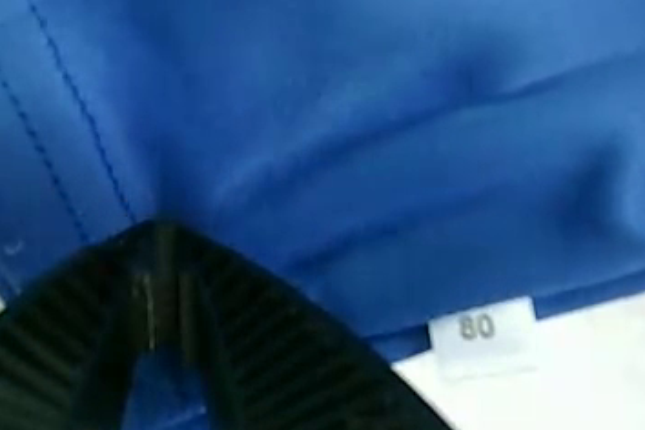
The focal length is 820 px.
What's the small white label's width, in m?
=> About 0.016 m.
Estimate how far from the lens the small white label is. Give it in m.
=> About 0.132 m.
